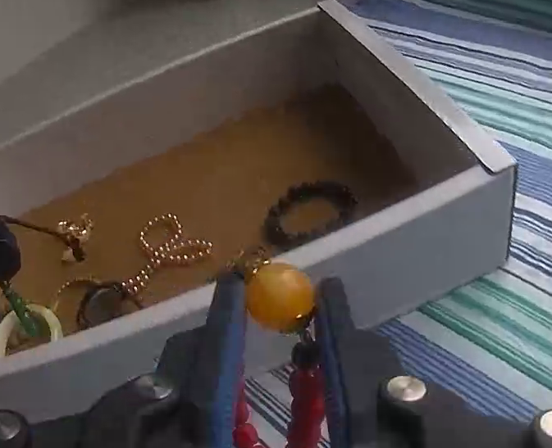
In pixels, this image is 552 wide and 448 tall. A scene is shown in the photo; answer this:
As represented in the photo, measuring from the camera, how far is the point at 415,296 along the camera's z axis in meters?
0.331

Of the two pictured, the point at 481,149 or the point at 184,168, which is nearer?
the point at 481,149

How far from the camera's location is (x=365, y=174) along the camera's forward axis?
445 mm

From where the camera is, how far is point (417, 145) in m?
0.383

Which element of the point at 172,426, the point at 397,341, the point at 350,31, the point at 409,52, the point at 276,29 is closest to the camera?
the point at 172,426

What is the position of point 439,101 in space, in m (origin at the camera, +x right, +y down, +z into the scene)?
(0.115, -0.084, 0.333)

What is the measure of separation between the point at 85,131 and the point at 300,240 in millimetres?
270

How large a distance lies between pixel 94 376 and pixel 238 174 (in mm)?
264

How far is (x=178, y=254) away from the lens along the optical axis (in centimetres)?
44.5

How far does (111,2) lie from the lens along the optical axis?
3.333 ft

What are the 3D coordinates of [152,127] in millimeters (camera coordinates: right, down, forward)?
(-136, -104, 532)

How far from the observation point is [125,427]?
0.070m

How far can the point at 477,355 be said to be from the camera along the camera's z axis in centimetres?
30.9

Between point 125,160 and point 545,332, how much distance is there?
0.457 m

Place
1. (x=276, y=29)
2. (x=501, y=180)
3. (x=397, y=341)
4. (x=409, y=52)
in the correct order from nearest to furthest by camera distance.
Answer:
(x=501, y=180) → (x=397, y=341) → (x=276, y=29) → (x=409, y=52)

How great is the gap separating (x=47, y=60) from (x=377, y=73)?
793 millimetres

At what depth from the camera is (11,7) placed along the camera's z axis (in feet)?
2.904

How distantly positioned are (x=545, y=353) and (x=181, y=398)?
29.2 cm

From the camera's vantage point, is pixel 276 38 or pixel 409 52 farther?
pixel 409 52

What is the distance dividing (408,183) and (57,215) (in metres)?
0.383

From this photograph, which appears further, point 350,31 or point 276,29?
point 276,29

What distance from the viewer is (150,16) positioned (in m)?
0.908

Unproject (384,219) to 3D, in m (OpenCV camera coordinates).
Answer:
(0.061, -0.002, 0.281)
